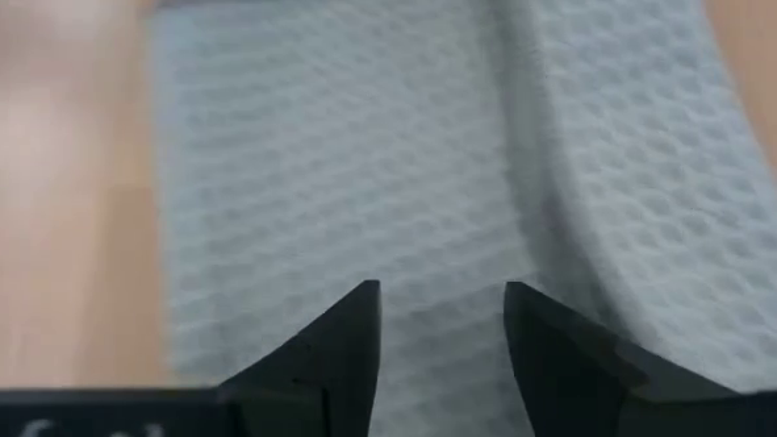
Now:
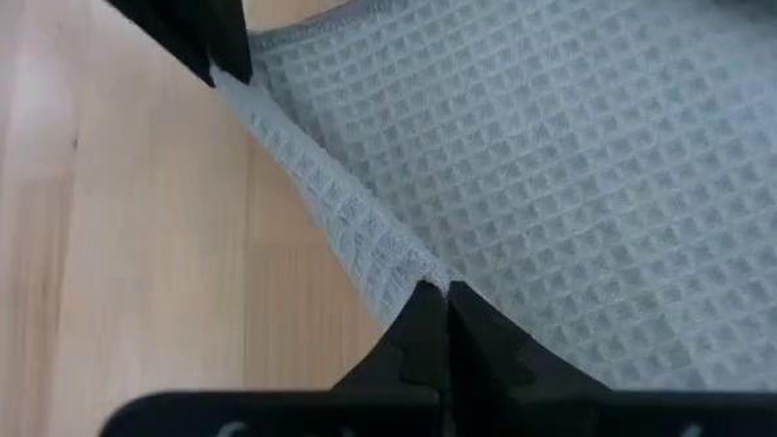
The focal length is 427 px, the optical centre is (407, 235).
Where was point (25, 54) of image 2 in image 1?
out of view
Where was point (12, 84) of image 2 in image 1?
out of view
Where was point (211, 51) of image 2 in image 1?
moved
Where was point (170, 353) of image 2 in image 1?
[18, 318]
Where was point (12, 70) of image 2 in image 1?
out of view
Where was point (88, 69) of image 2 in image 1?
out of view
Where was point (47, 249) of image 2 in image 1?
out of view
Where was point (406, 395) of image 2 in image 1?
on the gripper
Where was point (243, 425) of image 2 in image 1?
on the gripper
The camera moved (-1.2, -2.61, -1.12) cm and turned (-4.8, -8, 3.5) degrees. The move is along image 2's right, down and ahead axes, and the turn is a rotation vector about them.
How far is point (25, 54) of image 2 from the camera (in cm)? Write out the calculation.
Same point in image 1: out of view, so can't triangulate
Depth by eye ≈ 23.1 cm
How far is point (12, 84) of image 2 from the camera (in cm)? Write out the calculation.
Same point in image 1: out of view, so can't triangulate
Depth by eye ≈ 23.1 cm
